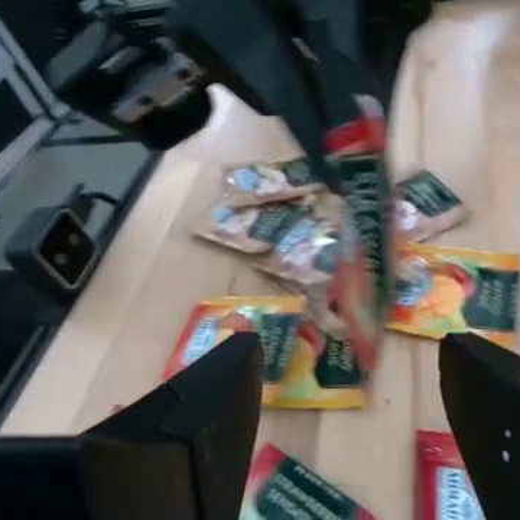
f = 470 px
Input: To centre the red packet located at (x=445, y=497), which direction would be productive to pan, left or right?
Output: right
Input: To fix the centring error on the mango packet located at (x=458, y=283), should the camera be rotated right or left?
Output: right
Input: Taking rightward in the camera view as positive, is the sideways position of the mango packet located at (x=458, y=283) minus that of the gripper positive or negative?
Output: positive
